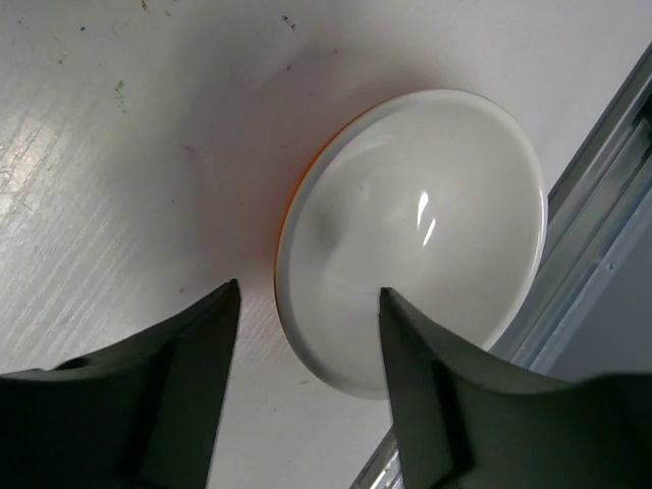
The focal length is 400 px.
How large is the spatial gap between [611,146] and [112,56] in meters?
0.280

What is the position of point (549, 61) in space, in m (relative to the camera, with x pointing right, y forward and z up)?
(0.120, 0.211, 0.099)

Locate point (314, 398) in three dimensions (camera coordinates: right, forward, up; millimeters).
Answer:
(-6, 213, -81)

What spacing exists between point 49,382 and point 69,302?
0.381 feet

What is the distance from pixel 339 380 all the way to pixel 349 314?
2.06 inches

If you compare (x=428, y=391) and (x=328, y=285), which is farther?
(x=328, y=285)

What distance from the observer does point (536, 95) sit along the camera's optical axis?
0.214 meters

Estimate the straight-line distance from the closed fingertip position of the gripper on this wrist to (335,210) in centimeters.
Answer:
5.1

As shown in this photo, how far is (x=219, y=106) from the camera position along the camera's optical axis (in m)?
0.151

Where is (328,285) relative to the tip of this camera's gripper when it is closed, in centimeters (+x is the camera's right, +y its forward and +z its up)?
(0.8, 4.6, -0.1)

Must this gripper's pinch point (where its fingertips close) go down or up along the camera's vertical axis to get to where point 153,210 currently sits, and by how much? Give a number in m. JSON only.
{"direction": "up", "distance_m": 0.032}

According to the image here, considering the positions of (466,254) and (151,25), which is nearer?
(151,25)

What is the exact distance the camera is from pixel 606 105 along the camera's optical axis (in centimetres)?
23.9

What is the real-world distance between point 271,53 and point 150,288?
4.13 inches

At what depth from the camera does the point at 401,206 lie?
19.9 cm

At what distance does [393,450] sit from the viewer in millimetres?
250

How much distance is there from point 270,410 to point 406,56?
0.183 meters

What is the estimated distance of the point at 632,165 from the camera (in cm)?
26.5

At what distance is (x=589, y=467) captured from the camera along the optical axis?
0.117 ft

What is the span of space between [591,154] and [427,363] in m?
0.235

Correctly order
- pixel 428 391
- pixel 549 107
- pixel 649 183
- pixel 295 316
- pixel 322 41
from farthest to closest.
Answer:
pixel 649 183
pixel 549 107
pixel 322 41
pixel 295 316
pixel 428 391

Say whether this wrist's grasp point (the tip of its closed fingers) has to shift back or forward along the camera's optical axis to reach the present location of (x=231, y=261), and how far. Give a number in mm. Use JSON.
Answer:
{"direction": "forward", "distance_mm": 23}

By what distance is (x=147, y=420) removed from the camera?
7.4 centimetres

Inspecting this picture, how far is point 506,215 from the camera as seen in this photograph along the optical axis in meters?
0.175

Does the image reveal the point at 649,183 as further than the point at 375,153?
Yes

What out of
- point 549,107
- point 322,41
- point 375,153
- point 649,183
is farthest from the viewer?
point 649,183

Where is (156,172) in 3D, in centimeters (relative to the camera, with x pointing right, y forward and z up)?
(-6.3, 14.9, 2.8)
